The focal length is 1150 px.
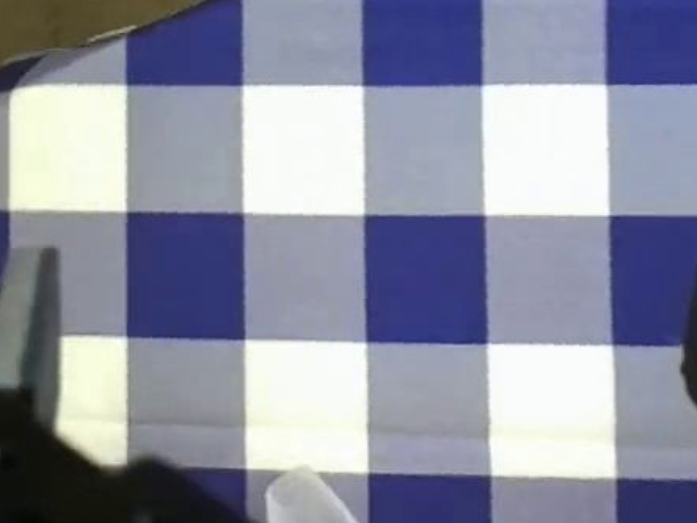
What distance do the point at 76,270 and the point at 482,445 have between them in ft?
0.495

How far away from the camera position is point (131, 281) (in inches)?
15.64

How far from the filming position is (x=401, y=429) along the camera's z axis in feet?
1.338

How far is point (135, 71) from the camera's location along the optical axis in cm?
39.3

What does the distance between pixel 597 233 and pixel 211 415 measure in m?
0.145

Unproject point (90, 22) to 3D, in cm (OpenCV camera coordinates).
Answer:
(-26.3, -24.5, 114.5)

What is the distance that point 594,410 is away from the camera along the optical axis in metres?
0.414

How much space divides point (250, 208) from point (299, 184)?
0.019 m

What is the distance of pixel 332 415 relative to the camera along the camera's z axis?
1.331ft

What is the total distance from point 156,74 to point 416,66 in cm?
9.0

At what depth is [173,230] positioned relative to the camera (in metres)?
0.398

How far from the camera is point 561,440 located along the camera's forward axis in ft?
1.355

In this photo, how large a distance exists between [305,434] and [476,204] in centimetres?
9.8

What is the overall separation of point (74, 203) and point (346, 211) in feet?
0.310

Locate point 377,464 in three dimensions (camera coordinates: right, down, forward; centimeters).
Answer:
(0.9, 6.9, 40.8)

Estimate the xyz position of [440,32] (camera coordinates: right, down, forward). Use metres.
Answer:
(0.031, -0.079, 0.403)

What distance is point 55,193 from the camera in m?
0.393

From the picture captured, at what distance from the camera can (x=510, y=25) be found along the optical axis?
40.5 centimetres
